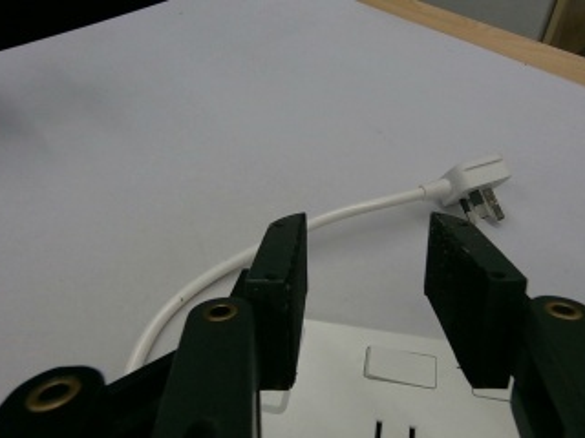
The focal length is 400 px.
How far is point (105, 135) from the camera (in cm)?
31.8
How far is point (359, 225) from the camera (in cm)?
24.9
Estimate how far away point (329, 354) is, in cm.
16.9
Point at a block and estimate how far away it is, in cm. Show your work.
Position in the image: (399, 365)
Edge pixels: (364, 361), (436, 372)
Span in pixels = √((436 − 364)² + (372 − 361)²) = 73 px
True span ≈ 3.0 cm
Depth = focal length × true span / span in pixels = 400 × 3.0 / 73 = 16.4 cm
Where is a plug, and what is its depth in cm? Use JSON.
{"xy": [479, 177], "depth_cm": 22.8}
